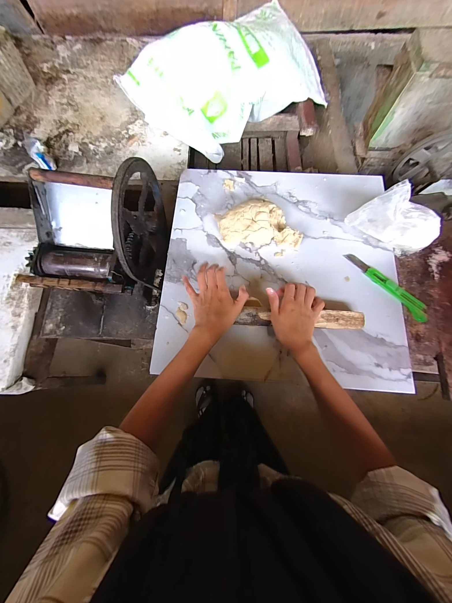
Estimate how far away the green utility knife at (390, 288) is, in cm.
46.8
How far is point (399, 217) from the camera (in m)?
0.419
